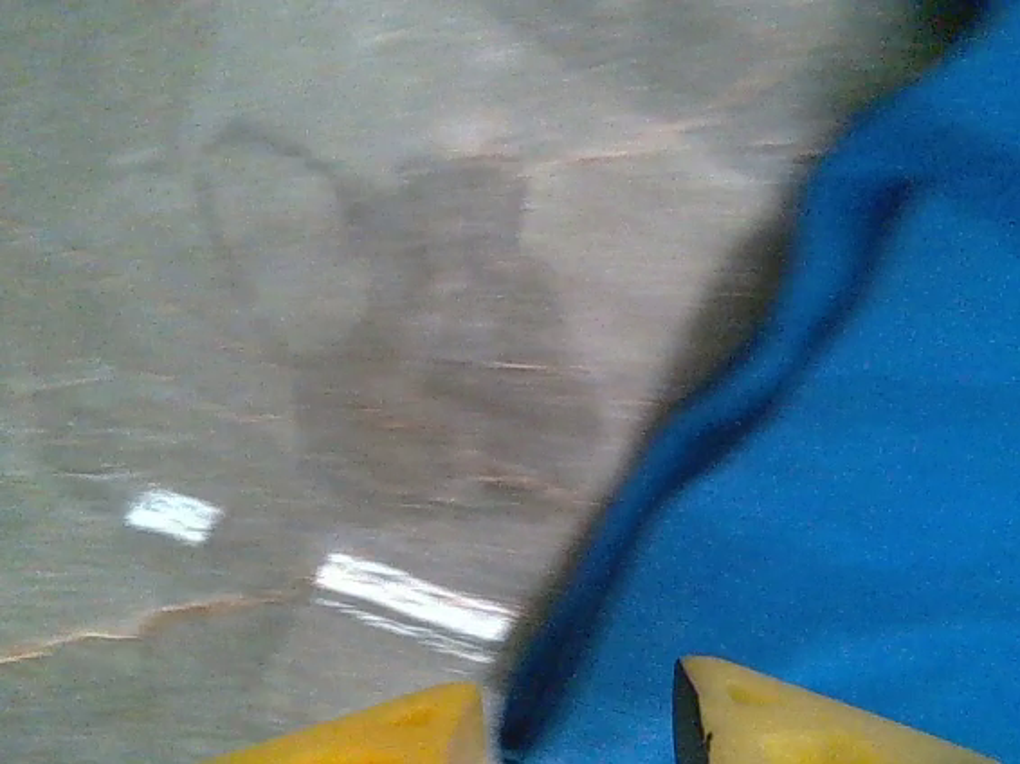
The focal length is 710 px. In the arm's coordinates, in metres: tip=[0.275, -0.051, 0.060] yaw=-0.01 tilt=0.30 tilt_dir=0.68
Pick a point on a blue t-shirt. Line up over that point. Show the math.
Blue t-shirt: pixel (938, 469)
Spot straight below the gripper: (520, 547)
Gap right in the image ≈ 0.087 m
Gap up in the image ≈ 0.011 m
Image right, in the arm's axes = (cos(yaw), sin(yaw)) = (cos(-0.01), sin(-0.01)) = (1.000, -0.010)
Image up, in the arm's axes = (-sin(yaw), cos(yaw)) = (0.010, 1.000)
Move = gap right × image right + gap up × image up = 0.087 × (1.000, -0.010) + 0.011 × (0.010, 1.000) = (0.087, 0.010) m
Target = tip + move = (0.275, -0.051) + (0.087, 0.010) = (0.362, -0.041) m
Length of the move = √(0.087² + 0.010²) = 0.088 m
Already lined up (within 0.02 m)? 0.088 ≥ 0.02, so no
